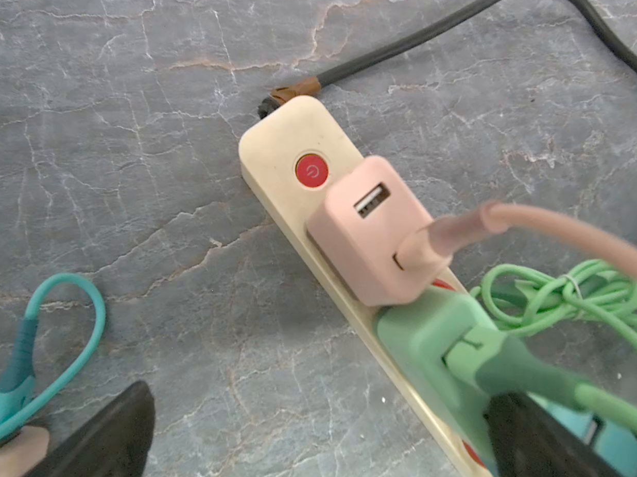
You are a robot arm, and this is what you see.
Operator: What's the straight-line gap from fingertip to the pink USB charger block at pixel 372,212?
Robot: 5.0 centimetres.
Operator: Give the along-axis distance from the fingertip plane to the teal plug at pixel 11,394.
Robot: 1.6 centimetres.
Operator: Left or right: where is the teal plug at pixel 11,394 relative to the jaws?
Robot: Left.
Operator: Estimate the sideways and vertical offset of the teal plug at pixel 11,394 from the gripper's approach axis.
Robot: Left by 10.8 centimetres, down by 2.4 centimetres.
